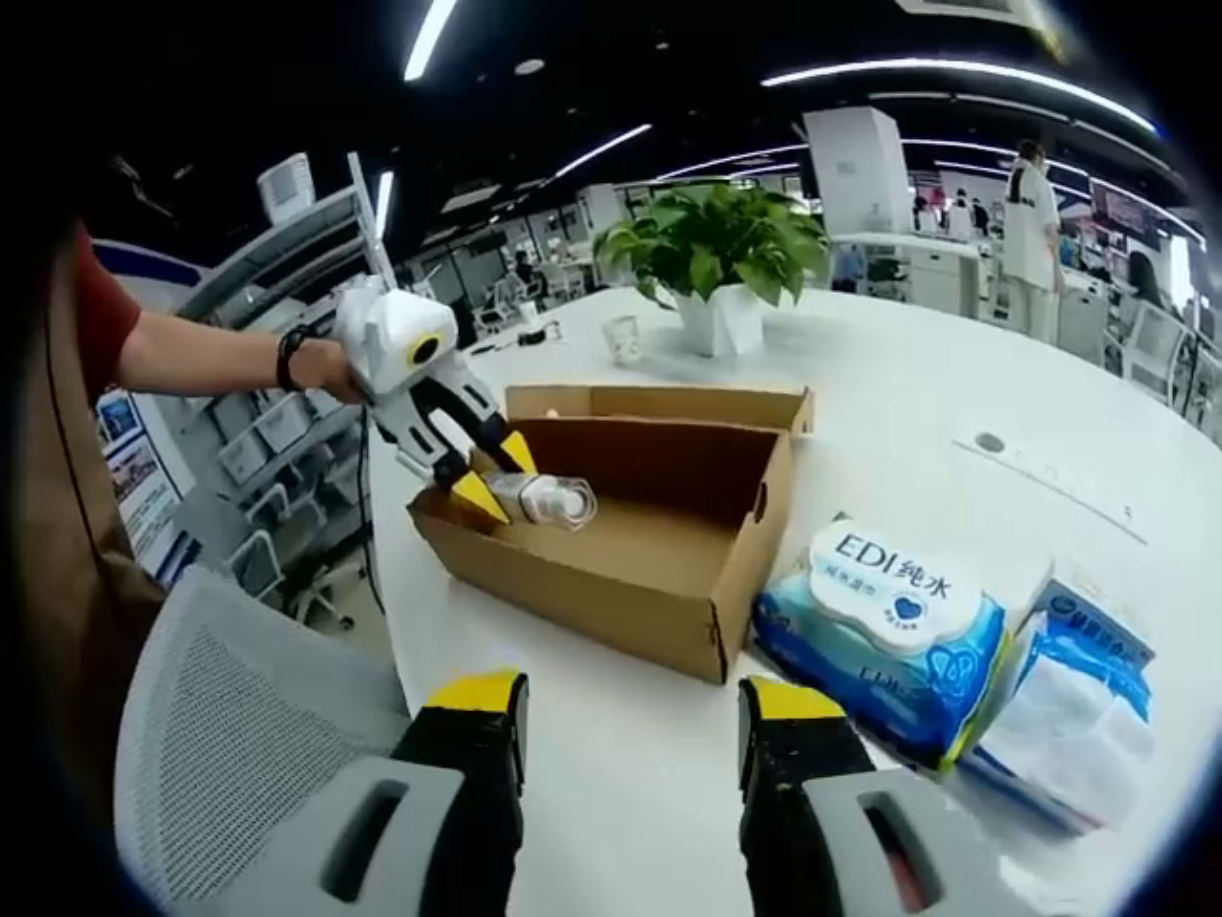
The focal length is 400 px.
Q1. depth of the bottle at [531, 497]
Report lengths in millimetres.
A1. 255 mm.

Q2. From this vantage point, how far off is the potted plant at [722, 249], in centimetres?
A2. 51.6 cm.

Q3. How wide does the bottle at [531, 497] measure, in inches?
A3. 1.2 in.

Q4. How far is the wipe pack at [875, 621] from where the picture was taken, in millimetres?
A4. 164 mm.

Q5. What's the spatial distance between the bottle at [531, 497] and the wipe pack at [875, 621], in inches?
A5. 8.4 in.

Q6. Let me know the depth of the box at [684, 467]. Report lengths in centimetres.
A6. 33.8 cm.

